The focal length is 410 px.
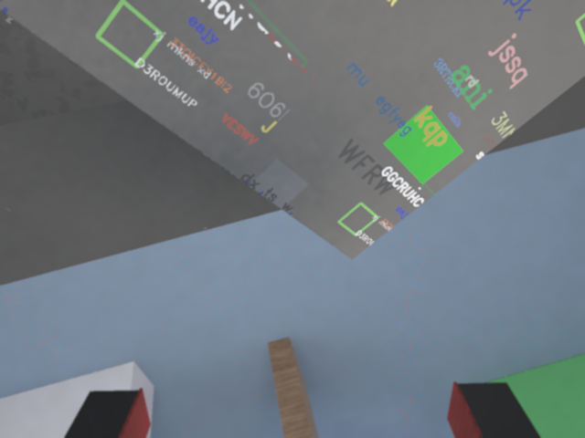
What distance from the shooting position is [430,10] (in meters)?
0.161

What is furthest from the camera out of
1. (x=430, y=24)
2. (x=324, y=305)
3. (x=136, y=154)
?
(x=324, y=305)

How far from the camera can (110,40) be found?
146 mm

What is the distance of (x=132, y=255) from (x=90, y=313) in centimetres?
25.8

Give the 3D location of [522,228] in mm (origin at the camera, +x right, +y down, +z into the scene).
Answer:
(744, 31, 1339)

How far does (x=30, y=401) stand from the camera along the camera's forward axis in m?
1.322

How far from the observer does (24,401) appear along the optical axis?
132.3cm

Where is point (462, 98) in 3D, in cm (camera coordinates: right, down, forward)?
(7.7, -5.5, 18.7)

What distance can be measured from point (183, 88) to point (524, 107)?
15.7 cm

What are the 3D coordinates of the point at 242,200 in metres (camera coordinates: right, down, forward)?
(-0.036, -0.013, 0.297)

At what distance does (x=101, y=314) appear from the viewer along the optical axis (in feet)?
3.962

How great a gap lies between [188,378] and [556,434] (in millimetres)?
1565

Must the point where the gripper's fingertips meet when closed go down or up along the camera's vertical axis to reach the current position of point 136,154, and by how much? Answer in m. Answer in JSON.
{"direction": "up", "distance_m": 0.095}

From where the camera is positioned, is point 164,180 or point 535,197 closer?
point 164,180

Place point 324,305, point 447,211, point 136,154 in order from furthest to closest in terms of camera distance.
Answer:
point 324,305
point 447,211
point 136,154

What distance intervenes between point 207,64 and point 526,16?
0.431ft

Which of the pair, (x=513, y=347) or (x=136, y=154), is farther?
(x=513, y=347)

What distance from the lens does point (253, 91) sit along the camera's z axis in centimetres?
16.7

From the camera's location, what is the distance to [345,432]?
2.033 metres

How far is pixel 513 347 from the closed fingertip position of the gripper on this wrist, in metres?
2.027

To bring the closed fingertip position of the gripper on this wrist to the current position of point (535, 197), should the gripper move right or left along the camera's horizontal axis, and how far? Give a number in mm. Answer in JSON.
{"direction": "right", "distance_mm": 738}

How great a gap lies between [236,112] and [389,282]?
1281mm

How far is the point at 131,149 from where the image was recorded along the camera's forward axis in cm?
25.7

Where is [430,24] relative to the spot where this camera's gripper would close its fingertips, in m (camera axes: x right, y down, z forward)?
(0.053, -0.131, 0.043)

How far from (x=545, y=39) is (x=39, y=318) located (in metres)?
1.341

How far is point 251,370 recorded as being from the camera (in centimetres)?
154.1

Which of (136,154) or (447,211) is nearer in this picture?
(136,154)
